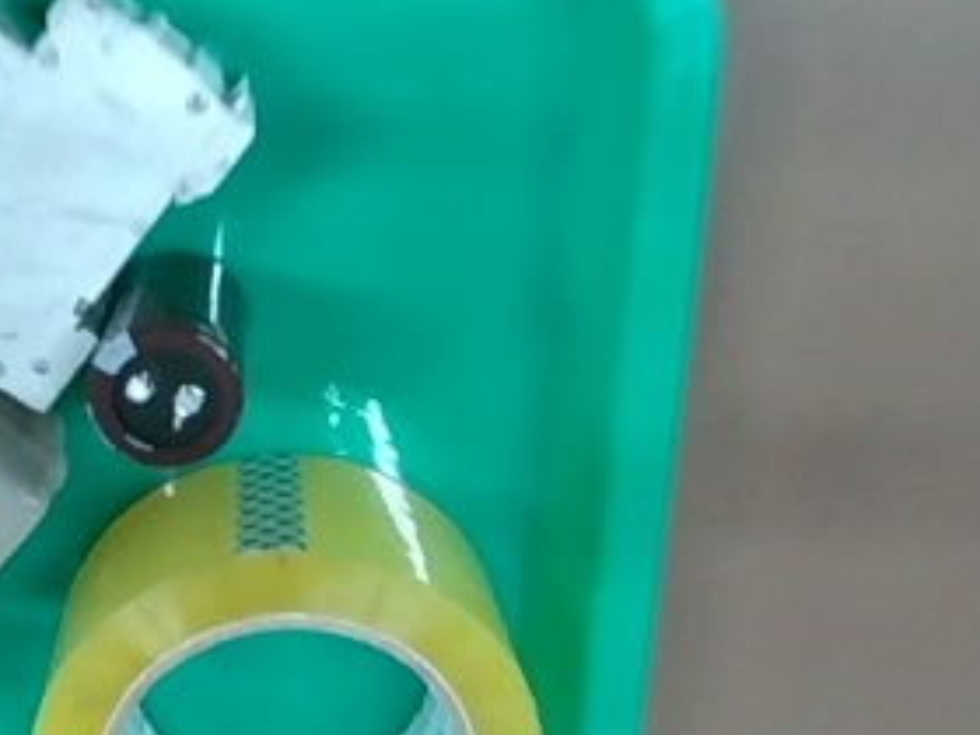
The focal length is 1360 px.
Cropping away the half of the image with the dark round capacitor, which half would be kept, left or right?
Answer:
Right
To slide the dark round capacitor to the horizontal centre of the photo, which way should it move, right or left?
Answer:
Right
